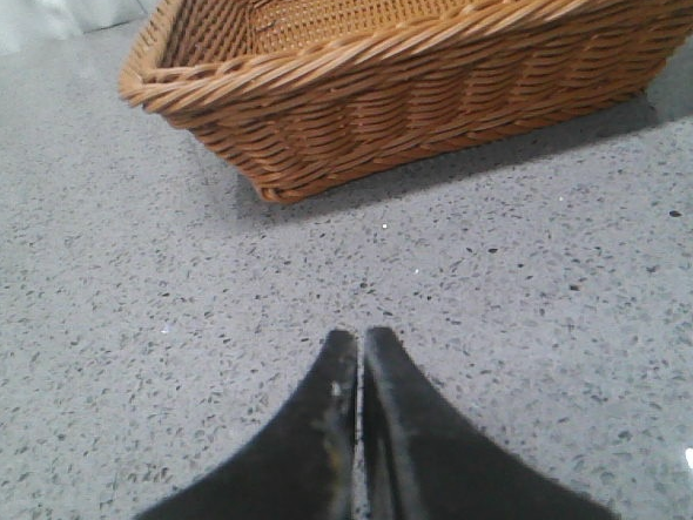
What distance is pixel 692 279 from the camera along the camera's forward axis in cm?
16.4

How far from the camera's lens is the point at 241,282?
20.9 centimetres

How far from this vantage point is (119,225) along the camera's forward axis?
25.9cm

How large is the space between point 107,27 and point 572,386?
558 millimetres

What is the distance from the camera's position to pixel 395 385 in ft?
0.289

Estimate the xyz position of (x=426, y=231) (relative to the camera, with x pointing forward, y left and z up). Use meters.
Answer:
(0.208, -0.029, 0.010)

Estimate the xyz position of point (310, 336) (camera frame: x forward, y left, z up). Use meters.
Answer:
(0.181, 0.011, -0.024)

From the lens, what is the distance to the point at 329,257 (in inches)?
8.21

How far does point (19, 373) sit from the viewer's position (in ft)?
0.651

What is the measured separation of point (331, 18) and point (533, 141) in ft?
0.686

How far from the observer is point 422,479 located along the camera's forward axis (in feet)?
0.206

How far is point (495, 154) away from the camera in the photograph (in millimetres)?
236

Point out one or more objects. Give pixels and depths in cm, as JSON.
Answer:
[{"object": "brown wicker basket", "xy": [414, 71], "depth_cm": 18.9}]

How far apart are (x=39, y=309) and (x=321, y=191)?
0.384 feet

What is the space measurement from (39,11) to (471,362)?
1.819 feet

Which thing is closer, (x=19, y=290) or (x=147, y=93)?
(x=147, y=93)

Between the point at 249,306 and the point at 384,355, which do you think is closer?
the point at 384,355
